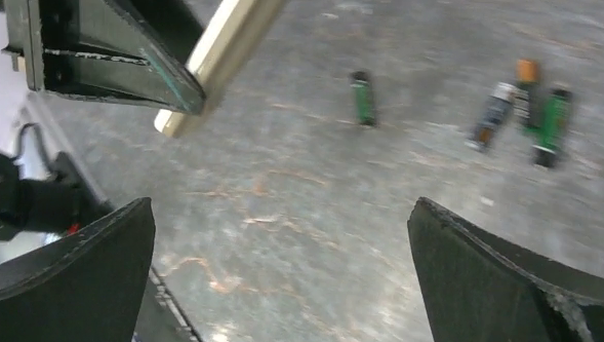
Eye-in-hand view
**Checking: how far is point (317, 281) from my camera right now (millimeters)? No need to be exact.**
318 millimeters or so.

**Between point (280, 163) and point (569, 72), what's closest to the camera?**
Going with point (569, 72).

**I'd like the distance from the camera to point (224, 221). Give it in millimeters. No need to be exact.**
Roughly 387 millimeters.

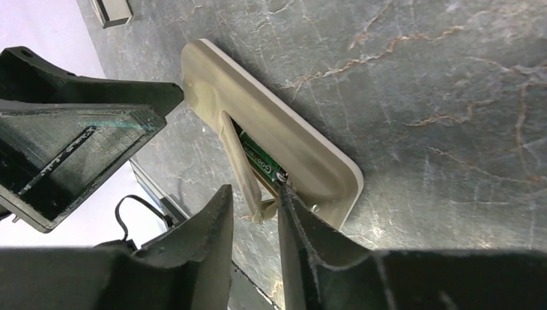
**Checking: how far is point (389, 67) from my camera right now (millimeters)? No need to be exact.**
109 millimeters or so.

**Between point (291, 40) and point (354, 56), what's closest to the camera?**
Going with point (354, 56).

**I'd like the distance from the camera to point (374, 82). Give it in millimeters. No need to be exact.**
Roughly 116 millimeters.

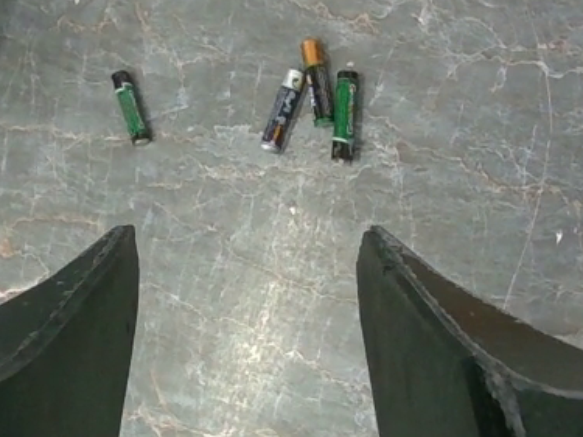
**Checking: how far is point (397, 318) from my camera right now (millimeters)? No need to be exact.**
112 millimeters or so.

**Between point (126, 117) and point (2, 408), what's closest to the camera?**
Going with point (2, 408).

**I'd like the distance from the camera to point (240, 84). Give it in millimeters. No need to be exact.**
Roughly 341 millimeters.

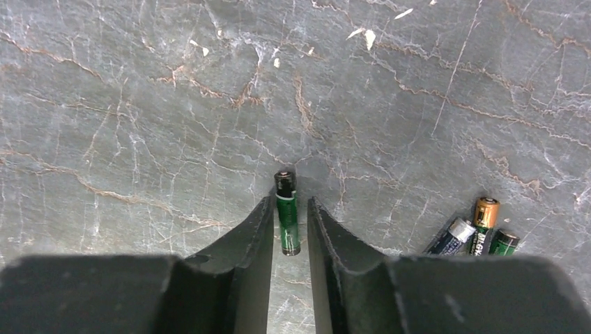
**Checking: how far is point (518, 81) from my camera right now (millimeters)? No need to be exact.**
140 millimeters or so.

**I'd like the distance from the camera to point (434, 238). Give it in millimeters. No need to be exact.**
Roughly 163 millimeters.

